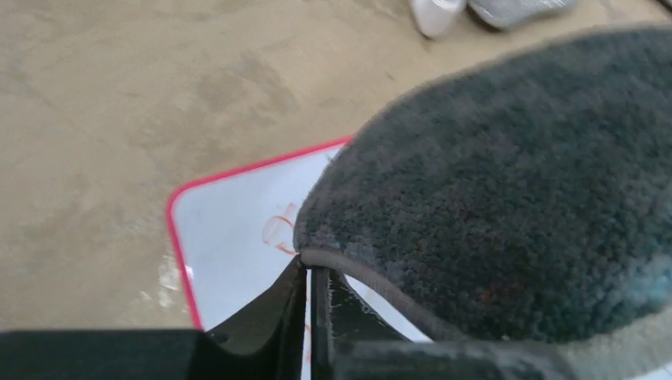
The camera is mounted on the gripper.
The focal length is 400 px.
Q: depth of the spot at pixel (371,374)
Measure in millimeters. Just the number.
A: 32
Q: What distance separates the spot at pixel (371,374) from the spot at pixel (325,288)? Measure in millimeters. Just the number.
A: 80
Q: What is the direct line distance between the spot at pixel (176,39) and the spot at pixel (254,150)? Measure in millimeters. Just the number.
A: 141
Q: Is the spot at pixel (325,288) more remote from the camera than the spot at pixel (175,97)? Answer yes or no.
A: no
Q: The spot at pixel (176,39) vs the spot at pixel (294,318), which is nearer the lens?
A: spot at pixel (294,318)
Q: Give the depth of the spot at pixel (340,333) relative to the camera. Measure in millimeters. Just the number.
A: 80
